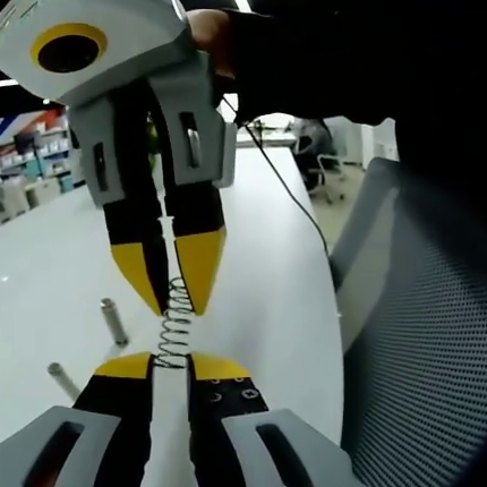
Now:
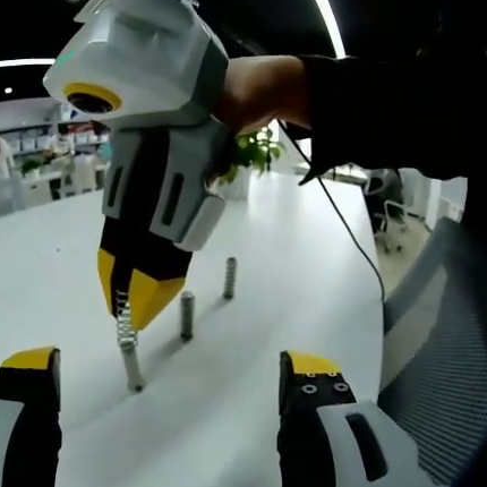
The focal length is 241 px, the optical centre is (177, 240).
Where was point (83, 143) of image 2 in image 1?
[9, 166]
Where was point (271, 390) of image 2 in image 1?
hidden
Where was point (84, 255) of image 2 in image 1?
[19, 282]
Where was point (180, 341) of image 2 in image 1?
[117, 348]
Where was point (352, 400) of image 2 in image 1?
[264, 408]
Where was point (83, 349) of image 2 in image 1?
[31, 378]
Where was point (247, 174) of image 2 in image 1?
hidden
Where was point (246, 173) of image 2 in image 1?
hidden
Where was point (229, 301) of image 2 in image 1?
hidden
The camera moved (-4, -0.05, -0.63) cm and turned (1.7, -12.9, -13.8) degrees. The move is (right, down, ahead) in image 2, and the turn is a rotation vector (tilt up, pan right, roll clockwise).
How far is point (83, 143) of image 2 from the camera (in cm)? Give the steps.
Match in image 1: (9, 166)
Lens distortion: too large to triangulate
Depth by eye ≈ 400.6 cm
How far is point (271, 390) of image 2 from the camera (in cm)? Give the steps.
Match in image 1: hidden, so can't triangulate
Depth by eye ≈ 17.3 cm
